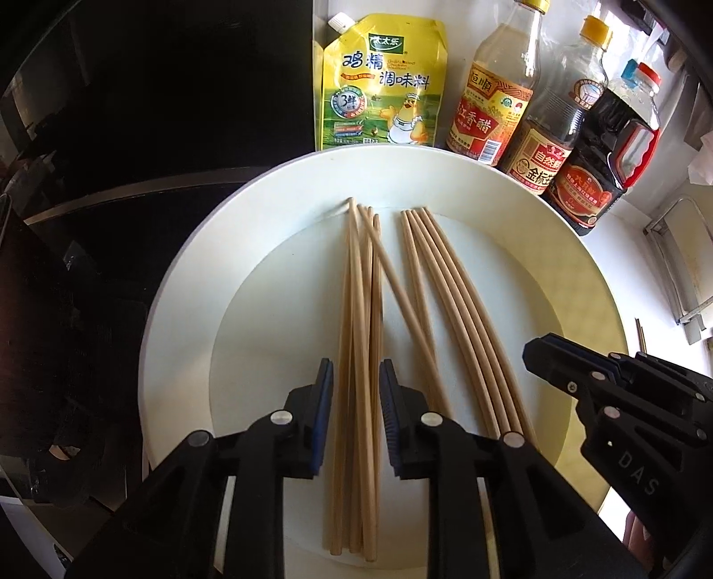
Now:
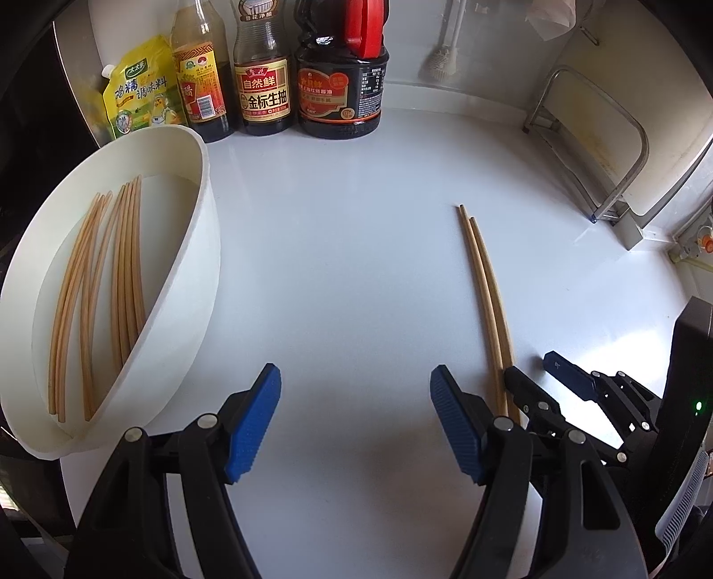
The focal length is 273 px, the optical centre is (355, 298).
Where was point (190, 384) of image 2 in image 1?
hidden
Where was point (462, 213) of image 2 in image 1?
[639, 325]
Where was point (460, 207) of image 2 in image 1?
[637, 320]
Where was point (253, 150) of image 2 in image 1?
hidden
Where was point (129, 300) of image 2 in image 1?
[507, 404]
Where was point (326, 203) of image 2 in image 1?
hidden
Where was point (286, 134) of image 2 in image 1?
hidden
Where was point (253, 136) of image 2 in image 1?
hidden
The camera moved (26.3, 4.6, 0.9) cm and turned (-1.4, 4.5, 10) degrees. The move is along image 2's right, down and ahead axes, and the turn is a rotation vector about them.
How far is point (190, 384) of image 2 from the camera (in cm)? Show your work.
In image 1: hidden, so can't triangulate
Estimated depth ≈ 15.7 cm
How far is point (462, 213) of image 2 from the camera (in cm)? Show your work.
In image 1: (639, 325)
Lens distortion: too large to triangulate
Estimated depth ≈ 23.6 cm
